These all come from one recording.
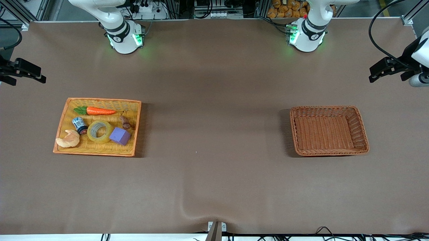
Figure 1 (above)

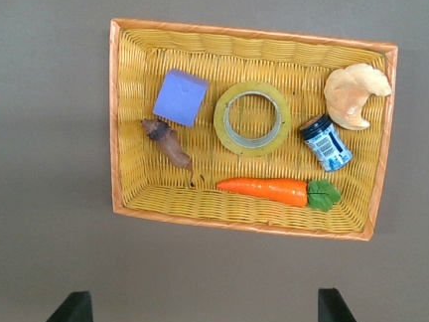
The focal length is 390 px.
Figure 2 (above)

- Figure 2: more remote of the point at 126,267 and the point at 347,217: the point at 126,267
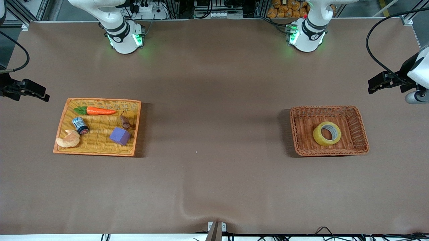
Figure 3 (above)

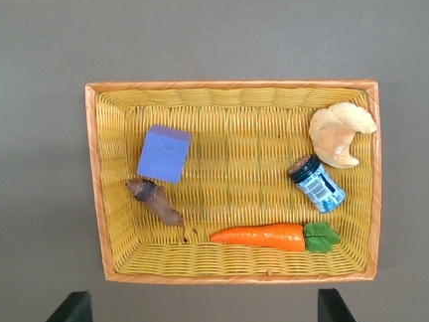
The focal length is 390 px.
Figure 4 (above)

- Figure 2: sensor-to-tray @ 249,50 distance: 0.551m
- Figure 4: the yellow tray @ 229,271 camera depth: 0.559m
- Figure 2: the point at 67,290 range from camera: 0.695m
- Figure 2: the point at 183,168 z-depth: 0.613m
